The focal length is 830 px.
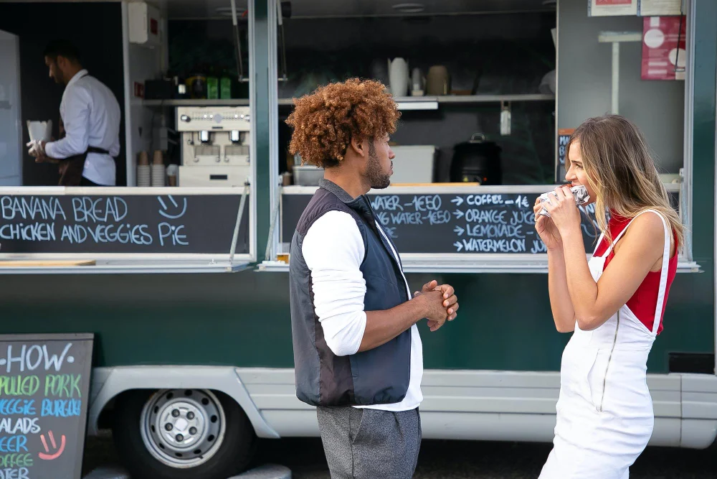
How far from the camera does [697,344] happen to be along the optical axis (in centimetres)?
402

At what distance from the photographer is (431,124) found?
23.4 ft

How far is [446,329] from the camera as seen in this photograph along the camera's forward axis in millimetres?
4172

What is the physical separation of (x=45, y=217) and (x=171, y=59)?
9.71 ft

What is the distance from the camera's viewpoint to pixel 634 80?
4.36 metres

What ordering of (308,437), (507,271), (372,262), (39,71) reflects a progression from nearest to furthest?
1. (372,262)
2. (507,271)
3. (308,437)
4. (39,71)

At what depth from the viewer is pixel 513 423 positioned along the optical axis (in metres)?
4.11

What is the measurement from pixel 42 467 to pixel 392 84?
12.3ft

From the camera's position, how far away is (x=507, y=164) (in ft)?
23.0

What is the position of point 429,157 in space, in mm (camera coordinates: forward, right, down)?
(5609, 485, -556)

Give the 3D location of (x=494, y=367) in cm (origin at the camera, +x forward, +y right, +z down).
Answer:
(415, 68, 64)

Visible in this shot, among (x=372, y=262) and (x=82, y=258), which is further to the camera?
(x=82, y=258)

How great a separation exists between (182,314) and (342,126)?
245cm

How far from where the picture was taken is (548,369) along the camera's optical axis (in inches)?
162

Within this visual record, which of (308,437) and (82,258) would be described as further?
(308,437)

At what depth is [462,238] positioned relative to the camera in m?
4.36

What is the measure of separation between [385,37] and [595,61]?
284cm

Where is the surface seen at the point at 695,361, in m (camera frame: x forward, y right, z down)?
(4.01, 1.64, 0.59)

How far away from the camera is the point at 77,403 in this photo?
4.20 m

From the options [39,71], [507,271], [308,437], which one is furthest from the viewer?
[39,71]

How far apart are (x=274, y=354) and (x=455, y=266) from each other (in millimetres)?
1032

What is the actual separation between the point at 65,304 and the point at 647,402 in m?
3.12
